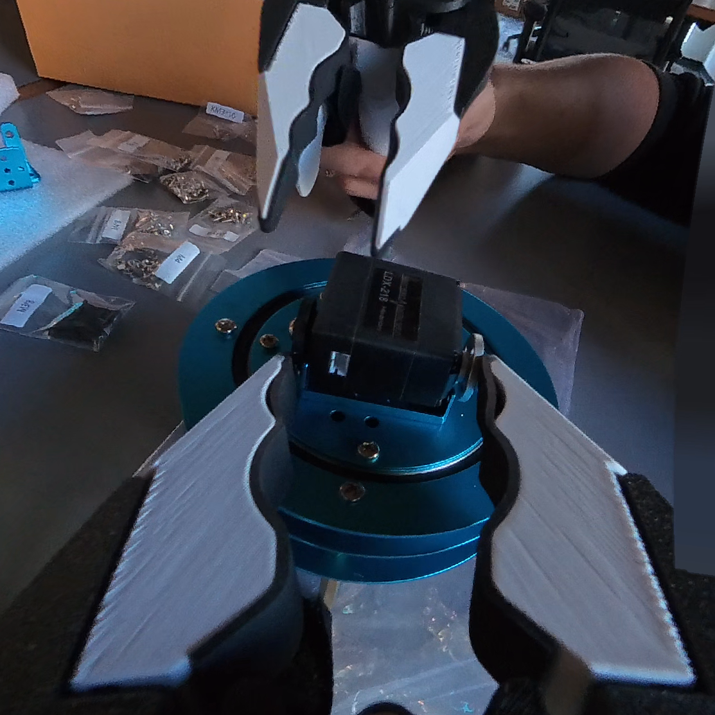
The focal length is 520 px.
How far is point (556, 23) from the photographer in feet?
6.673

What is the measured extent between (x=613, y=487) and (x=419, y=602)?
12.4 cm

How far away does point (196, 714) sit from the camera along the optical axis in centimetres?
6.2

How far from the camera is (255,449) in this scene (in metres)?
0.097

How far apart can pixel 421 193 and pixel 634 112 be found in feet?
1.069

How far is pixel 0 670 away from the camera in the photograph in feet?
0.200

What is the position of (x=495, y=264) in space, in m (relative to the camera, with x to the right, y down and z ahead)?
(0.101, -0.065, 0.374)

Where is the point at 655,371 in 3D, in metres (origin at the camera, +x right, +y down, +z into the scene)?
(0.188, 0.010, 0.313)

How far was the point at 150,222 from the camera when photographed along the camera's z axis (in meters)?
0.338

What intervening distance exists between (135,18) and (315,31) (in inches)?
11.39

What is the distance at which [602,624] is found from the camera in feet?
0.203

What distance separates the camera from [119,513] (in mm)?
84

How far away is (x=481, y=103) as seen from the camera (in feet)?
1.156

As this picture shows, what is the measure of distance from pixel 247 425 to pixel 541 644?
0.066 metres

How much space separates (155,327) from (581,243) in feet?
1.082

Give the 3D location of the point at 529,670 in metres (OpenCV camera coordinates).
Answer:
(0.023, 0.042, 0.064)

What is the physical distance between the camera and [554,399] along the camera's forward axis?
0.542ft
